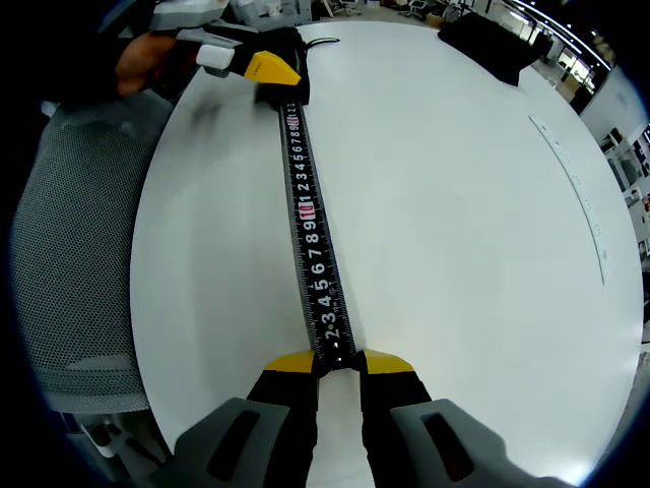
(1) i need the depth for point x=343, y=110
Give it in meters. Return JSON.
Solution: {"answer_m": 0.183}
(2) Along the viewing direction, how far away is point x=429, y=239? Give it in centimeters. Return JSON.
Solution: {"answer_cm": 14.2}
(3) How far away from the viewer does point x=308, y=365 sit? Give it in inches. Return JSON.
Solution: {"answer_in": 3.4}
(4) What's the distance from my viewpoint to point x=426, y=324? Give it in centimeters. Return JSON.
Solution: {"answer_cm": 12.6}
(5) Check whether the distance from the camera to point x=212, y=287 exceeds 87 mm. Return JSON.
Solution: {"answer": true}
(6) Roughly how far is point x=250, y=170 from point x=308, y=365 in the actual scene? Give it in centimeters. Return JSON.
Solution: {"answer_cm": 15.6}
